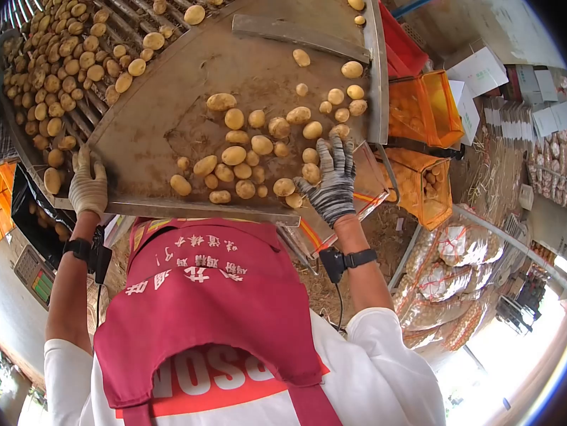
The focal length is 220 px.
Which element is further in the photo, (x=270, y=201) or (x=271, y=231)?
(x=270, y=201)

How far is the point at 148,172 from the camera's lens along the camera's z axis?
0.37 m

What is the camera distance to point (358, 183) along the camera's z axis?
1231 millimetres

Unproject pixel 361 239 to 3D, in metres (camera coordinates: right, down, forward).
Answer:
(0.151, 0.051, 0.401)

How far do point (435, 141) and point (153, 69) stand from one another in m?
0.93

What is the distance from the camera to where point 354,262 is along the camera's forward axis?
0.38 m

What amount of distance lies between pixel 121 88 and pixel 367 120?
530 mm

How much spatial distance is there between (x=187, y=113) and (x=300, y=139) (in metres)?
0.24

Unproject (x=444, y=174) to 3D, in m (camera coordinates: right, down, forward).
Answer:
(0.740, -0.170, 0.779)

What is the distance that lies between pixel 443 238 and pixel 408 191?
651 millimetres

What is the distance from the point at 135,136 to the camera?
1.093 ft

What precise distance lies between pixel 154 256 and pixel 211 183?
7.31 inches

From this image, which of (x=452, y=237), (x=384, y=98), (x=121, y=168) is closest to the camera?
(x=121, y=168)

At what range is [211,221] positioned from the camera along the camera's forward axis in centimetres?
32.0

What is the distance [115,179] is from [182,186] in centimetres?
15.9

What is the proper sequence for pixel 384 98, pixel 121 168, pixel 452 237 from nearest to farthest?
1. pixel 121 168
2. pixel 384 98
3. pixel 452 237

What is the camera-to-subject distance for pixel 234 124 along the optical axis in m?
0.37

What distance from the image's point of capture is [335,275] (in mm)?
402

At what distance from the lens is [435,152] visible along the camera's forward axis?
1384 mm

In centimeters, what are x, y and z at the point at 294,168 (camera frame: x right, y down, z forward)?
(2.4, -9.5, 45.8)

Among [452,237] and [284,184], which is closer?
[284,184]

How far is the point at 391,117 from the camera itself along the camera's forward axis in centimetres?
90.8

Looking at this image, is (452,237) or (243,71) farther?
(452,237)
